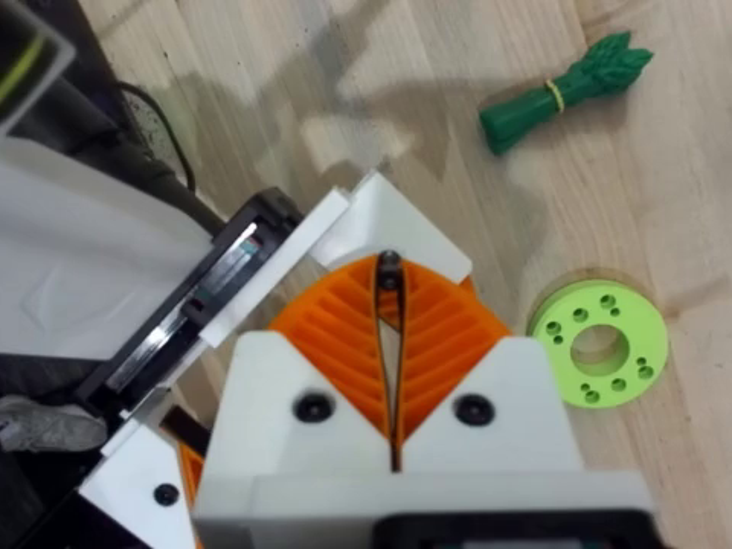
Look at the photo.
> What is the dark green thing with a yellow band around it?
A toy bunch of asparagus
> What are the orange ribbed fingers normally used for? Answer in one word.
Gripping
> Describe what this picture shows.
A gripper with orange ribbed fingers and white mounts is held over a pale wooden surface with a green bunch of asparagus and a lime green ring with holes on it, while another similar gripper and a person's shoe are visible at the left.
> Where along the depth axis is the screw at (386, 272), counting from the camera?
18.8 centimeters from the camera.
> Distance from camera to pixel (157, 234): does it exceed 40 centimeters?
no
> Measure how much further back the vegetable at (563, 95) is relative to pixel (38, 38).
About 22.7 centimeters.
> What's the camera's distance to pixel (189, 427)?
24.3 centimeters or so.
